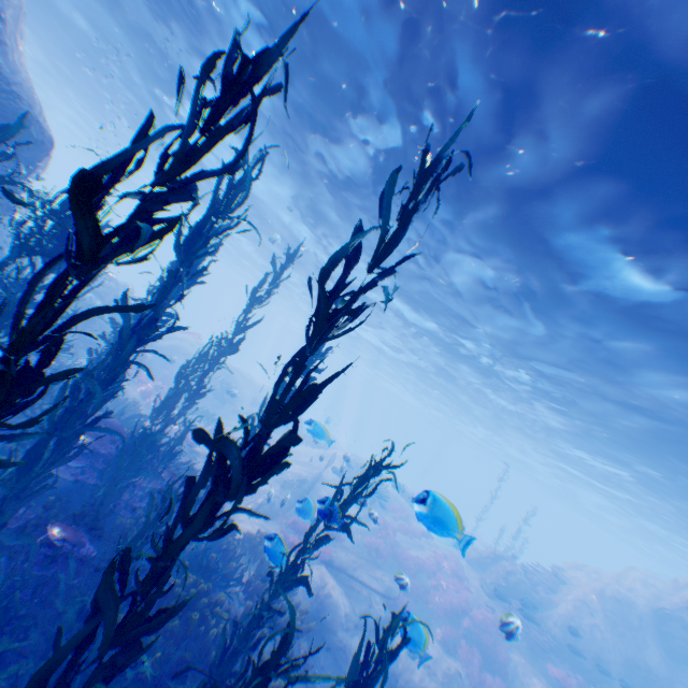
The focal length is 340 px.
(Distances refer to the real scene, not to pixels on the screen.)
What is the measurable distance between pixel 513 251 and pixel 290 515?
1494cm

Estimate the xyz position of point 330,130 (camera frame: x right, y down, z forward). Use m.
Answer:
(-0.43, -6.79, 10.95)

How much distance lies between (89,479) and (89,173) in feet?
28.9

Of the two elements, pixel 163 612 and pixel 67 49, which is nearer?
pixel 163 612

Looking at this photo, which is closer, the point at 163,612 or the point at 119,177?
the point at 119,177

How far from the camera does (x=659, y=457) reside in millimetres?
17172

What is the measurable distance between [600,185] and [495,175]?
7.54 ft

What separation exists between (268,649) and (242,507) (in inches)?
270

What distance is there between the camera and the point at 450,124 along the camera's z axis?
8.09 m

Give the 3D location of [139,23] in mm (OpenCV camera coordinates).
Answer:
(-7302, -11442, 12266)

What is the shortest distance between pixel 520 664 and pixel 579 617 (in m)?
5.02

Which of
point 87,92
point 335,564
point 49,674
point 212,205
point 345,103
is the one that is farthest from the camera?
point 87,92

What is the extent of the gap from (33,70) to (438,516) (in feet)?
131

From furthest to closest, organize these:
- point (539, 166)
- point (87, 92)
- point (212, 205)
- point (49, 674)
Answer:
point (87, 92)
point (539, 166)
point (212, 205)
point (49, 674)

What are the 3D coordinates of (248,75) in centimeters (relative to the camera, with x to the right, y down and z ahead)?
(-64, -180, 231)

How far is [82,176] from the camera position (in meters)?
1.89

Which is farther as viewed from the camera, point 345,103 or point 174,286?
point 345,103

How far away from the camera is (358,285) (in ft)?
74.9

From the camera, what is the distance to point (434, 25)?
6473mm

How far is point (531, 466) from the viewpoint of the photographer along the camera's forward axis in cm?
4294

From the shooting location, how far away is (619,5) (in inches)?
190

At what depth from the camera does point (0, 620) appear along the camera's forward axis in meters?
4.68

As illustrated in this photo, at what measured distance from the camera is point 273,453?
315 cm
